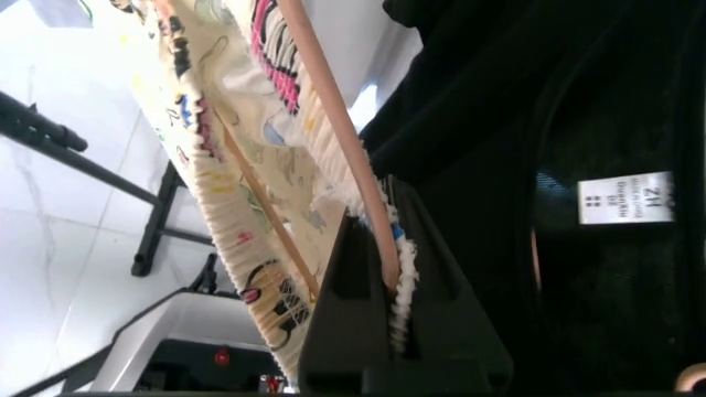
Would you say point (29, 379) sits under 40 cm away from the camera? No.
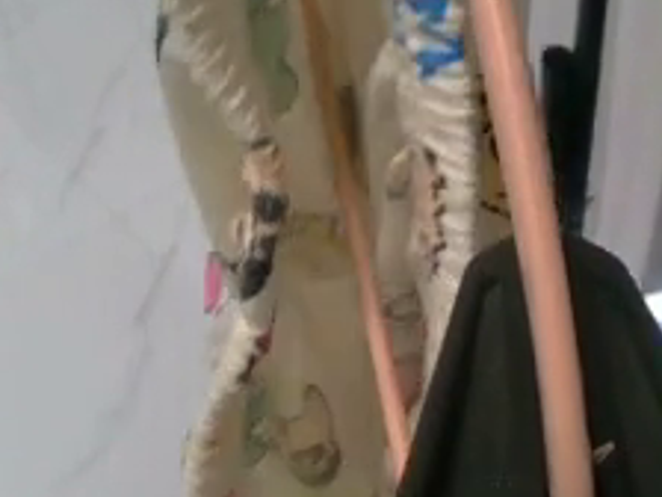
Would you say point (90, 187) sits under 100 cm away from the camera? No.
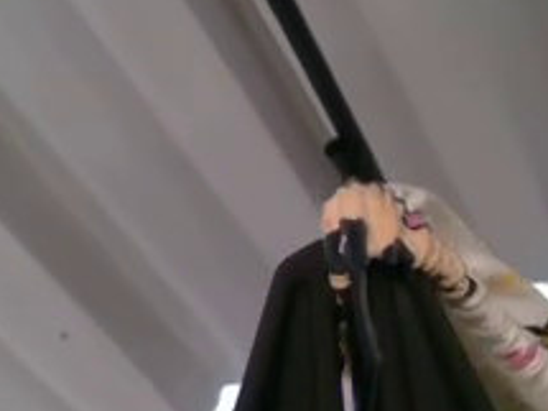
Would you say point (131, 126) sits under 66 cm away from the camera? No.
